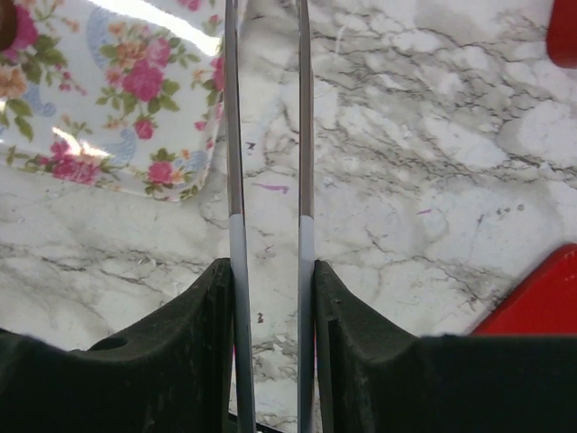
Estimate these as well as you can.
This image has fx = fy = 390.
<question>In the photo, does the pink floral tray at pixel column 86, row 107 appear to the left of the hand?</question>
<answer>yes</answer>
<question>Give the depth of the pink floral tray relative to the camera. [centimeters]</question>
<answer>25.5 cm</answer>
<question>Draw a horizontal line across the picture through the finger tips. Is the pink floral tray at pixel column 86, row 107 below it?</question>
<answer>no</answer>
